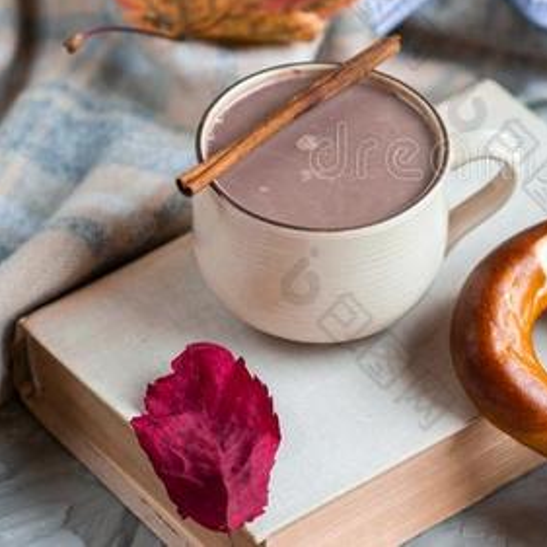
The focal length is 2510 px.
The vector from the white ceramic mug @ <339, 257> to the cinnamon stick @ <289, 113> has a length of 5 centimeters.
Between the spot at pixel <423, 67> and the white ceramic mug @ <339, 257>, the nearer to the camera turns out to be the white ceramic mug @ <339, 257>.
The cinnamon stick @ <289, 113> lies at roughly 82 centimeters from the camera.
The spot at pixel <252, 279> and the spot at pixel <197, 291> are 5 centimeters apart.
